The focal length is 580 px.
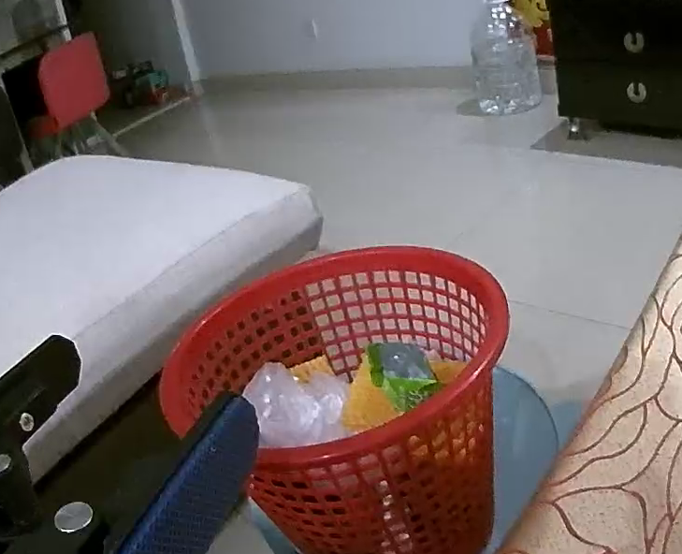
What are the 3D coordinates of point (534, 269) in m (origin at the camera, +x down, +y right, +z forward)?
(-0.013, 0.387, 1.115)

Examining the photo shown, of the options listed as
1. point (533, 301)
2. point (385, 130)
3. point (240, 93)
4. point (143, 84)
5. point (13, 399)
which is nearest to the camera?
point (13, 399)

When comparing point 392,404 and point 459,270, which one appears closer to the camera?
point 392,404

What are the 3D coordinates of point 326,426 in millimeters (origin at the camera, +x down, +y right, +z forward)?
(85, -11, 326)

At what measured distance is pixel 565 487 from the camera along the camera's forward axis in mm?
268

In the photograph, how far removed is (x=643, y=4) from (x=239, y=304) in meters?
1.314

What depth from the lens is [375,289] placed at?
1.382ft

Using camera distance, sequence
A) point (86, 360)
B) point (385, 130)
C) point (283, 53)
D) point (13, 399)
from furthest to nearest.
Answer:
point (283, 53), point (385, 130), point (86, 360), point (13, 399)

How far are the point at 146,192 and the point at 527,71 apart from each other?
59.99 inches

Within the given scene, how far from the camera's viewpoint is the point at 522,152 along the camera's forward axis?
158.6cm

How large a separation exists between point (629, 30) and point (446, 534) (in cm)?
137.9

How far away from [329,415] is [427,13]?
2211mm

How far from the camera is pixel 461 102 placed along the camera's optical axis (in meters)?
2.089

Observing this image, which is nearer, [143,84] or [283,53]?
[283,53]

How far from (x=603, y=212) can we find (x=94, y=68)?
2131 millimetres

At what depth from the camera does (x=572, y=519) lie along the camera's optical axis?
0.251 m

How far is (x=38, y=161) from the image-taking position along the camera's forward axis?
2.317 metres

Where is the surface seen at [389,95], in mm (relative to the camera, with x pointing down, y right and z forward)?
(-769, 189, 2383)

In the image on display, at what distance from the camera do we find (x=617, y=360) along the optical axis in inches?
12.96

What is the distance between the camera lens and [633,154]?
4.550ft

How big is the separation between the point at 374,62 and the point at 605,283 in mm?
1863

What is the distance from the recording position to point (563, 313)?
3.220ft

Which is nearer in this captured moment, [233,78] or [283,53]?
[283,53]
